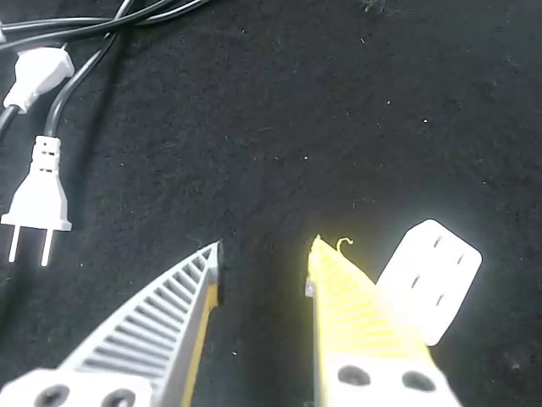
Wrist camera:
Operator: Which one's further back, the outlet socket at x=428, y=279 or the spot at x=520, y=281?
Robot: The spot at x=520, y=281.
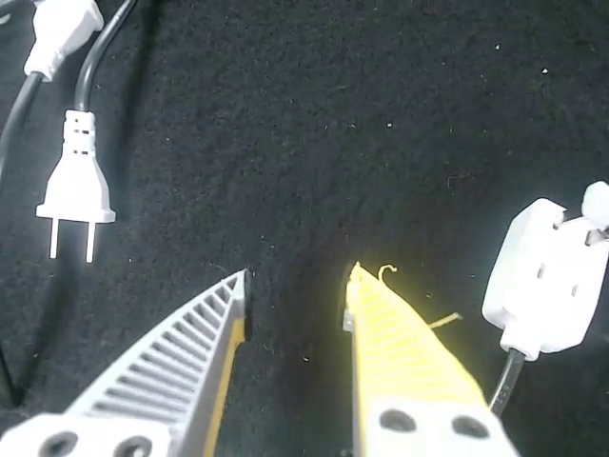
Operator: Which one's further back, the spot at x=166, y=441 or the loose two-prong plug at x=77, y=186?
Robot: The loose two-prong plug at x=77, y=186.
